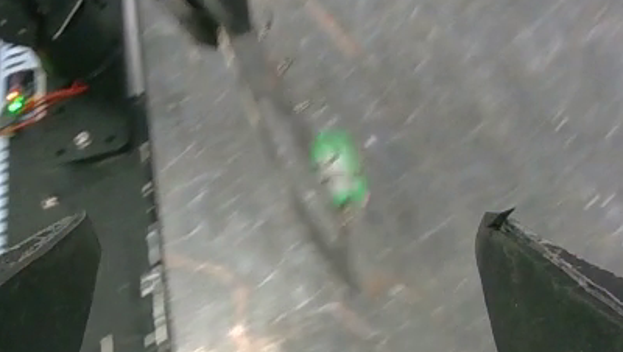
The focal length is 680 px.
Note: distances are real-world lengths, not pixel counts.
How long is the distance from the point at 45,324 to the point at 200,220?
14.13 inches

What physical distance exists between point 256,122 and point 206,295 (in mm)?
135

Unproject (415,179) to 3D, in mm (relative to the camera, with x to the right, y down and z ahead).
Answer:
(71, 2, 465)

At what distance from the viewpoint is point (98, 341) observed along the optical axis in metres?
0.44

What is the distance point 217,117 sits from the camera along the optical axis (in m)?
0.51

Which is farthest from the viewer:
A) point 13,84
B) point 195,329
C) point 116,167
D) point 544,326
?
point 13,84

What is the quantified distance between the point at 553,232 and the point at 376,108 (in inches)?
5.92

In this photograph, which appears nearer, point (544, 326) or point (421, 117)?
point (544, 326)

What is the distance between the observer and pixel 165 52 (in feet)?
1.81

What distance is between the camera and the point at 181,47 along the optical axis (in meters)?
0.55

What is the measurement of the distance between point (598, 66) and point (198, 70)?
0.989ft

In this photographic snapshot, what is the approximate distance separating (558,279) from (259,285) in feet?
1.16

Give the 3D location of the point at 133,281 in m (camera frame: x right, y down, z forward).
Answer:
(-0.122, 0.072, 0.461)

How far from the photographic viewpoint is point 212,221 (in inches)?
18.67

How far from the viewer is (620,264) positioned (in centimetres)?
41.9

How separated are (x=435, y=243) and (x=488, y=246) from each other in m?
0.30

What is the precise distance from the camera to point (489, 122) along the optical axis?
1.566ft

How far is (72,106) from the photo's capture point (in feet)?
1.73

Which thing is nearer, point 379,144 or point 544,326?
point 544,326

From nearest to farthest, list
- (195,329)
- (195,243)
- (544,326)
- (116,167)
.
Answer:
(544,326) < (195,329) < (195,243) < (116,167)

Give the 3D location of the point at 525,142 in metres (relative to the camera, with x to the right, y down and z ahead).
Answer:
(0.147, -0.023, 0.466)

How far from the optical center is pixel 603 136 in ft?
1.51
